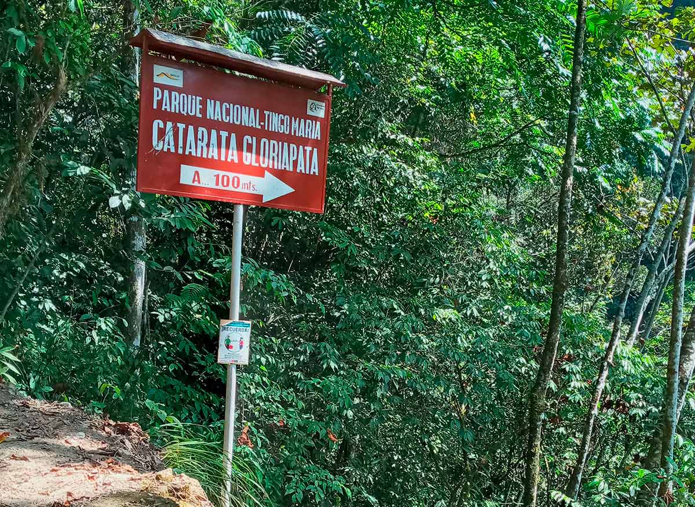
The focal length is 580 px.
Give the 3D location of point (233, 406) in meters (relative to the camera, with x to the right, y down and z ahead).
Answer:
(-0.65, 0.87, 3.30)

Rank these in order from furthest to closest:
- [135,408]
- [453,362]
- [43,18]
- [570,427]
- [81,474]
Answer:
[570,427] → [453,362] → [135,408] → [43,18] → [81,474]

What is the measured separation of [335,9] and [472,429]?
561 centimetres

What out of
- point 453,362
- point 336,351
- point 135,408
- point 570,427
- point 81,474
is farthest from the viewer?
point 570,427

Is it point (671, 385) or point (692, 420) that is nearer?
point (671, 385)

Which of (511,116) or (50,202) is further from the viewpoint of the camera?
(511,116)

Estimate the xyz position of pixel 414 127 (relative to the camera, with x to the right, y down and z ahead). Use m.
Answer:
(0.86, -1.61, 7.39)

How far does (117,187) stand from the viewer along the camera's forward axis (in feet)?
14.9

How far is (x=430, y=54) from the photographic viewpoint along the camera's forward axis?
697 centimetres

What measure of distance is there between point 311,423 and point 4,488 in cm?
335

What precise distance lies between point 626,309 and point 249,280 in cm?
1550

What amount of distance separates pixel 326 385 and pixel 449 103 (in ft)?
12.3

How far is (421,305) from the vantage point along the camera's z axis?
19.8ft

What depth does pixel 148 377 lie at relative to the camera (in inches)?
194

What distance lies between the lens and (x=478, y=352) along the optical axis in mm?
6250

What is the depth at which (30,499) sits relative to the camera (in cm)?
221

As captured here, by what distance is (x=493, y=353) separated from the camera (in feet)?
20.6

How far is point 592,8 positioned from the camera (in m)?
5.73

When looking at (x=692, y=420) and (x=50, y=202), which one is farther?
(x=692, y=420)

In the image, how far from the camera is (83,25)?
3781 mm

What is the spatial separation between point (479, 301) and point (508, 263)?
2.00 ft

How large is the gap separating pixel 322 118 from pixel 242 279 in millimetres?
1839

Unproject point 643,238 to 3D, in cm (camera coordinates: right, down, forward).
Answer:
(303, -16, 595)
